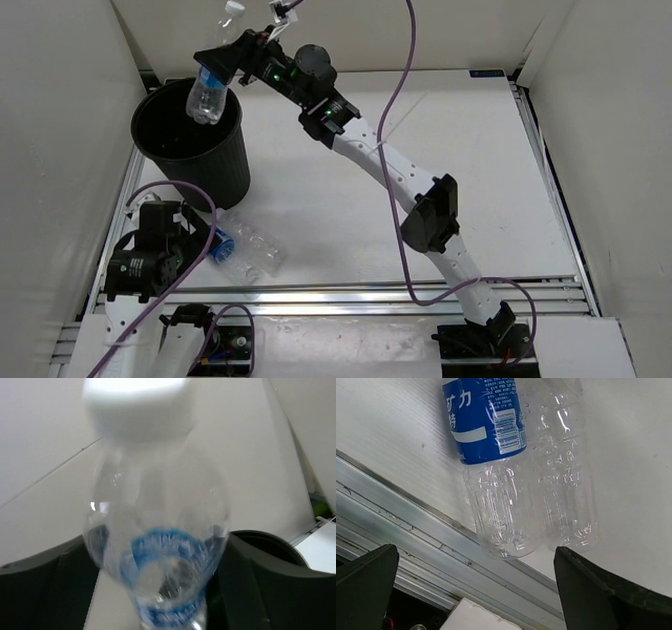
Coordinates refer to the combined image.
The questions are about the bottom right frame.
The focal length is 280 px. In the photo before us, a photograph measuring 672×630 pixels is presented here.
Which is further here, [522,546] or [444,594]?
[444,594]

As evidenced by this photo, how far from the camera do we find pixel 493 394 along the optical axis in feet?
0.72

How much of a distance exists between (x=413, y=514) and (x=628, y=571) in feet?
0.99

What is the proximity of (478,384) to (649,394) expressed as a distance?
22.3 cm

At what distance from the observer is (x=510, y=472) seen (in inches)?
10.16

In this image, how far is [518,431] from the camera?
9.49 inches

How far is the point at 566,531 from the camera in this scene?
0.969 feet

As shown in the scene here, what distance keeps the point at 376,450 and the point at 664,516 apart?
367mm

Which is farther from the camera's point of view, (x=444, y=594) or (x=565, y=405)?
(x=444, y=594)

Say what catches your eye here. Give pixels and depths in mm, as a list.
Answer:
- bare bottle (566, 481): 281 mm

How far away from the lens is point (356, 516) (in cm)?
26.5

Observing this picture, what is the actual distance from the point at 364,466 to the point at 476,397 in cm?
12.4

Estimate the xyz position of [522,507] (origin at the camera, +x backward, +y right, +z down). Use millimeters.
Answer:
(-285, 18, 4)

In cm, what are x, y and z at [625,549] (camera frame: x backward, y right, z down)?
(-38.8, 16.3, 6.1)

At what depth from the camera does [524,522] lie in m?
0.29

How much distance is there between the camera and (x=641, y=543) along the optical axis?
1.292 ft

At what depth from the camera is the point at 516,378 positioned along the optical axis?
25.2 cm

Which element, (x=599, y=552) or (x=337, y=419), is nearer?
(x=337, y=419)
